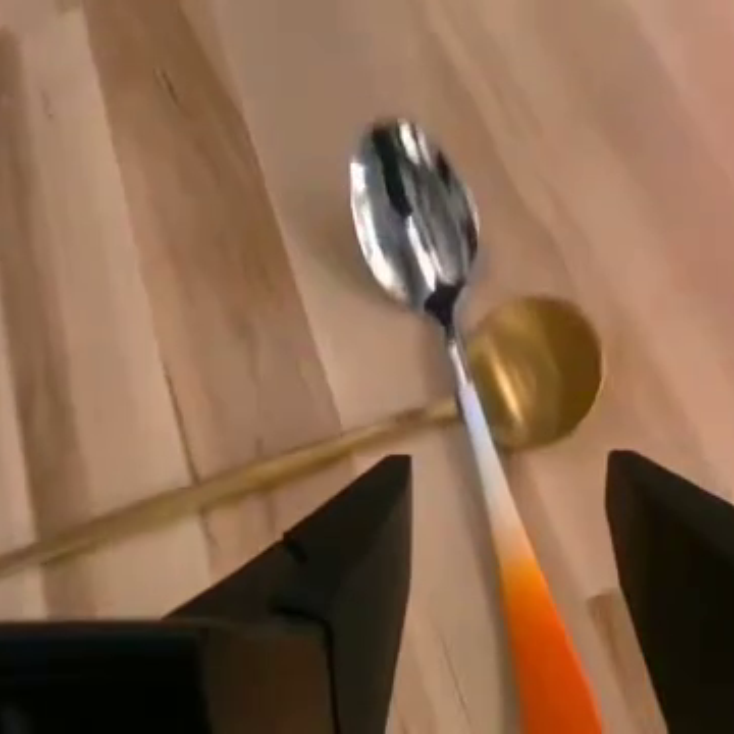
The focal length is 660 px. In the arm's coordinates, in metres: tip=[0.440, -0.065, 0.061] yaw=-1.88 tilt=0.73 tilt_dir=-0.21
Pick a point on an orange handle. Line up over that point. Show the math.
Orange handle: at (525, 610)
Spot straight below the gripper: (514, 531)
Offset right in the image ≈ 0.002 m
Offset up in the image ≈ -0.020 m
Image right, in the arm's axes = (cos(yaw), sin(yaw)) = (cos(-1.88), sin(-1.88)) = (-0.304, -0.953)
Image up, in the arm's axes = (-sin(yaw), cos(yaw)) = (0.953, -0.304)
Move = offset right × image right + offset up × image up = 0.002 × (-0.304, -0.953) + (-0.020) × (0.953, -0.304) = (-0.020, 0.004) m
New position = tip + move = (0.440, -0.065) + (-0.020, 0.004) = (0.420, -0.061) m
Distance to move = √((-0.020)² + 0.004²) = 0.02040 m
Already lined up (within 0.02 m)? 0.02040 ≥ 0.02, so no
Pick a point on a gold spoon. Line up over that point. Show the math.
Gold spoon: at (541, 372)
Spot straight below the gripper: (514, 531)
Offset right in the image ≈ 0.009 m
Offset up in the image ≈ 0.041 m
Image right, in the arm's axes = (cos(yaw), sin(yaw)) = (cos(-1.88), sin(-1.88)) = (-0.304, -0.953)
Image up, in the arm's axes = (-sin(yaw), cos(yaw)) = (0.953, -0.304)
Move = offset right × image right + offset up × image up = 0.009 × (-0.304, -0.953) + 0.041 × (0.953, -0.304) = (0.036, -0.021) m
New position = tip + move = (0.440, -0.065) + (0.036, -0.021) = (0.476, -0.086) m
Distance to move = √(0.036² + (-0.021)²) = 0.042 m
Already lined up (within 0.02 m)? 0.042 ≥ 0.02, so no
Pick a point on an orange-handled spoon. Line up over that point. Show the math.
Orange-handled spoon: at (437, 225)
Spot straight below the gripper: (514, 531)
Offset right in the image ≈ -0.019 m
Offset up in the image ≈ 0.082 m
Image right, in the arm's axes = (cos(yaw), sin(yaw)) = (cos(-1.88), sin(-1.88)) = (-0.304, -0.953)
Image up, in the arm's axes = (-sin(yaw), cos(yaw)) = (0.953, -0.304)
Move = offset right × image right + offset up × image up = -0.019 × (-0.304, -0.953) + 0.082 × (0.953, -0.304) = (0.084, -0.007) m
New position = tip + move = (0.440, -0.065) + (0.084, -0.007) = (0.524, -0.072) m
Distance to move = √(0.084² + (-0.007)²) = 0.084 m
Already lined up (within 0.02 m)? 0.084 ≥ 0.02, so no
